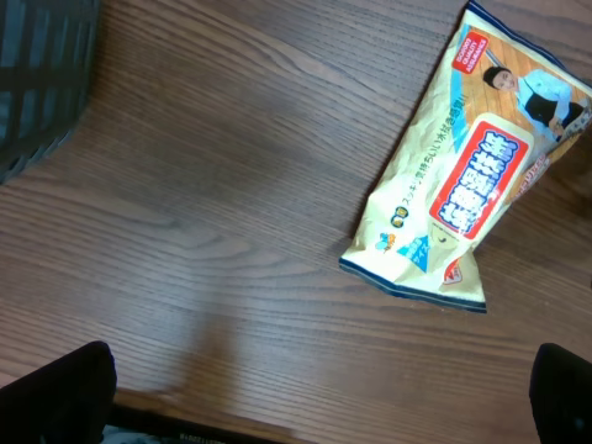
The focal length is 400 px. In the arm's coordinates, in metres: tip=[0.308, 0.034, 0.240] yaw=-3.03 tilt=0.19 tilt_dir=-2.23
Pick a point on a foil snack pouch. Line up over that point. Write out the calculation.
Foil snack pouch: pixel (506, 111)
Spot straight below the gripper: (277, 168)
Offset right in the picture ≈ 0.182 m
Offset up in the picture ≈ 0.048 m
Picture right, in the arm's axes = (cos(yaw), sin(yaw)) = (cos(-3.03), sin(-3.03)) = (-0.994, -0.111)
Picture up, in the arm's axes = (-sin(yaw), cos(yaw)) = (0.111, -0.994)
Move = offset right · picture right + offset up · picture up = 0.182 · (-0.994, -0.111) + 0.048 · (0.111, -0.994) = (-0.176, -0.068) m
Target = tip + move = (0.308, 0.034) + (-0.176, -0.068) = (0.132, -0.034) m
Length of the move = √((-0.176)² + (-0.068)²) = 0.189 m
Lined up before the move (within 0.02 m)? 0.189 ≥ 0.02, so no
